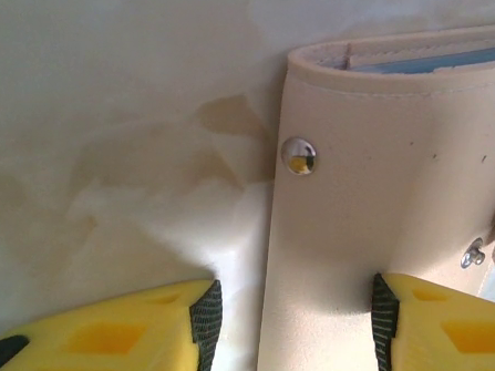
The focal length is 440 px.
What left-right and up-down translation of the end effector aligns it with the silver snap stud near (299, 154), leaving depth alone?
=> Shift 0.1 cm to the right and 3.6 cm up.
